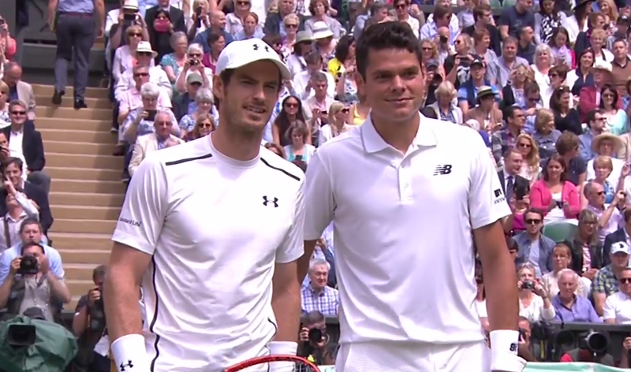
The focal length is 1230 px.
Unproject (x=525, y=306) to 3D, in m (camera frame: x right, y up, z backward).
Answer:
(1.97, -1.13, -11.48)

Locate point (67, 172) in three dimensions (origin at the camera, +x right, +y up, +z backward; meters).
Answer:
(-2.94, 0.15, -14.53)

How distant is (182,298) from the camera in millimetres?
4156

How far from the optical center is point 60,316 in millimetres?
10508

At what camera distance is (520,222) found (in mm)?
13336

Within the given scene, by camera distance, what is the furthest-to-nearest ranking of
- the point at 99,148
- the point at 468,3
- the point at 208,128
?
the point at 468,3
the point at 99,148
the point at 208,128

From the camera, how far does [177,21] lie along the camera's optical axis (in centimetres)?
1633

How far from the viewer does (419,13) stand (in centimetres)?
1822

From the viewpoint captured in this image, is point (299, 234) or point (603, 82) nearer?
point (299, 234)

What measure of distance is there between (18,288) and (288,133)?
12.8 ft

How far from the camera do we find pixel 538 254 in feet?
42.4

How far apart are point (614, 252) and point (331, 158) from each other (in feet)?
27.7

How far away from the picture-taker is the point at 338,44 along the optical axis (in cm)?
1612

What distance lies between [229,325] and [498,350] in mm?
928

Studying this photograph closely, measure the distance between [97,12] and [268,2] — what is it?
2.74 meters

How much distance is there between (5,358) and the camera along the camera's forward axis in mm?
9344

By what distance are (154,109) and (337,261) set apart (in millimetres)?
9448

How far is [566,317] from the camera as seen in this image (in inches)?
461

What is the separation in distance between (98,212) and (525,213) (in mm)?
4792

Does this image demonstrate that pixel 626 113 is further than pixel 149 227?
Yes

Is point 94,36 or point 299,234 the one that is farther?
point 94,36

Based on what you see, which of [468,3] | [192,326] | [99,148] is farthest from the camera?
[468,3]

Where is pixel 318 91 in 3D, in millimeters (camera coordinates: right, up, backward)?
(33, 1135, -14773)
